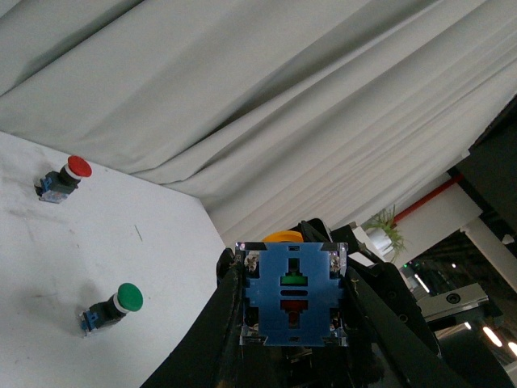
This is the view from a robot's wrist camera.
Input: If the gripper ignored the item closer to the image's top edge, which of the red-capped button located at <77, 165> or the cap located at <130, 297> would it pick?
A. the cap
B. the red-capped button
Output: A
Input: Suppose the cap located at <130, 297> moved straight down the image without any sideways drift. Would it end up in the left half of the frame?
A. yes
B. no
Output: A
